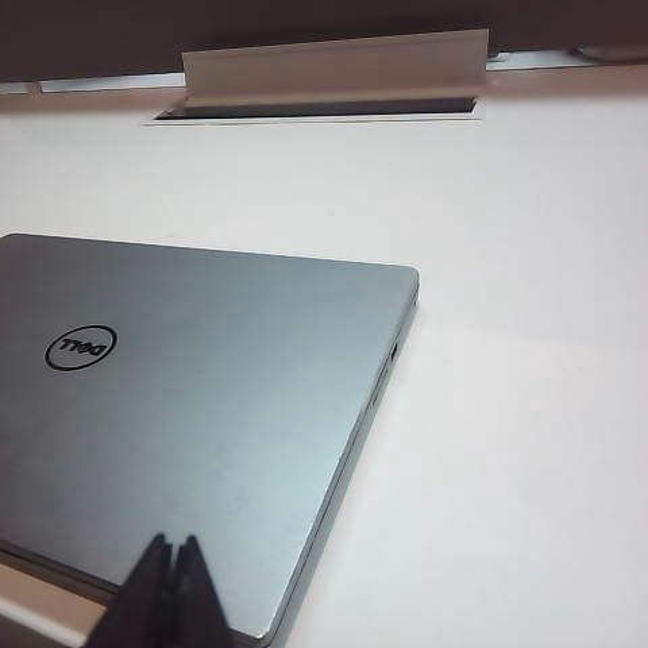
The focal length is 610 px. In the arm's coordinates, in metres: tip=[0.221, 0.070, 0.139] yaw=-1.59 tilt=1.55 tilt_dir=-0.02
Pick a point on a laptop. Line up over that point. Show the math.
Laptop: pixel (147, 390)
Spot straight below the gripper: below the picture
Gap right in the picture ≈ -0.051 m
Gap up in the picture ≈ 0.170 m
Picture right, in the arm's axes = (cos(yaw), sin(yaw)) = (cos(-1.59), sin(-1.59)) = (-0.019, -1.000)
Picture up, in the arm's axes = (-sin(yaw), cos(yaw)) = (1.000, -0.019)
Move = gap right × picture right + gap up × picture up = -0.051 × (-0.019, -1.000) + 0.170 × (1.000, -0.019) = (0.171, 0.048) m
New position = tip + move = (0.221, 0.070) + (0.171, 0.048) = (0.392, 0.118) m
Length of the move = √(0.171² + 0.048²) = 0.178 m
Lined up before moving (within 0.02 m)? 0.178 ≥ 0.02, so no
